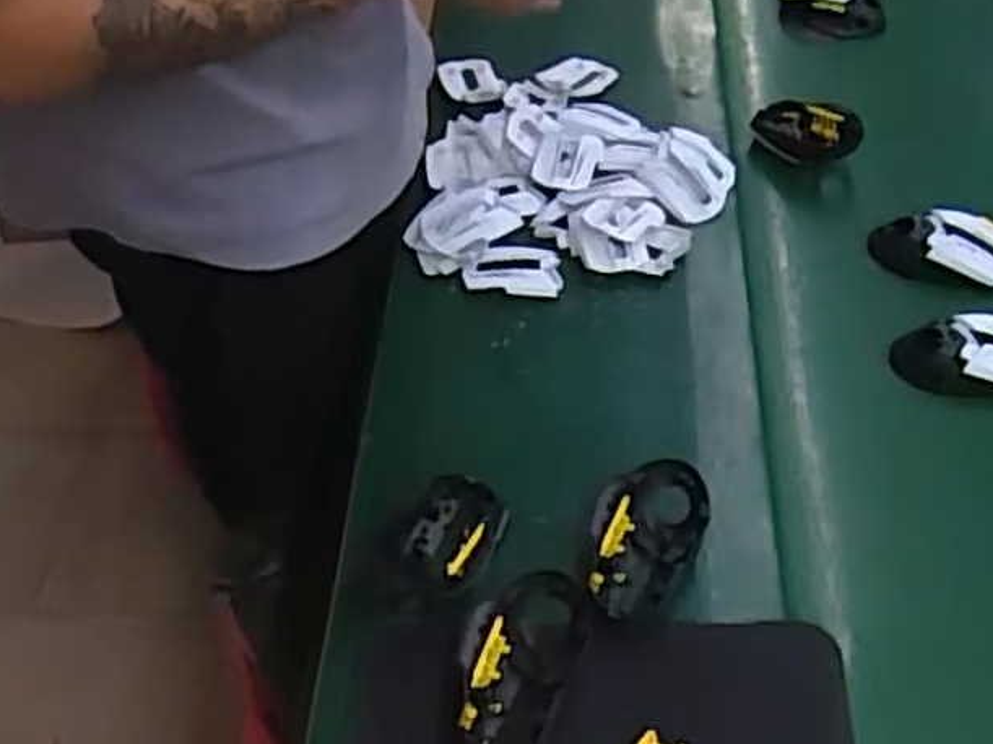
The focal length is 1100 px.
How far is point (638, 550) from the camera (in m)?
0.731
